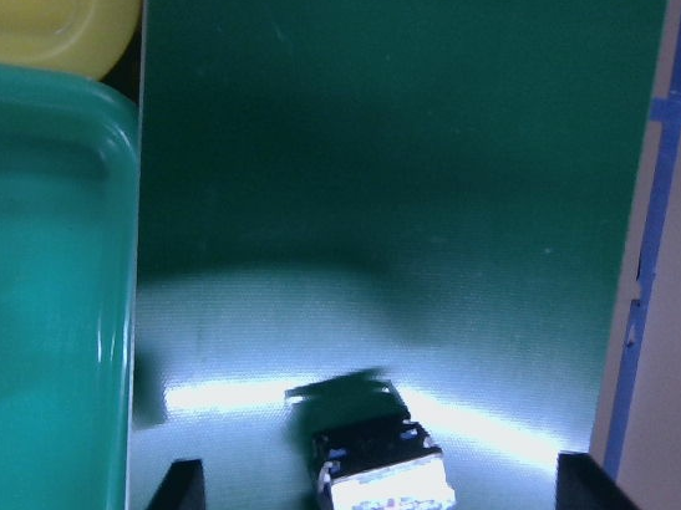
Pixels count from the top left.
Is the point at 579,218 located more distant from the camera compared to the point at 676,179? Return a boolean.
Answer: False
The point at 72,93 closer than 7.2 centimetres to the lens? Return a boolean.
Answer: False
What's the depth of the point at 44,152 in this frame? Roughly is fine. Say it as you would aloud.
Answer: Twenty centimetres
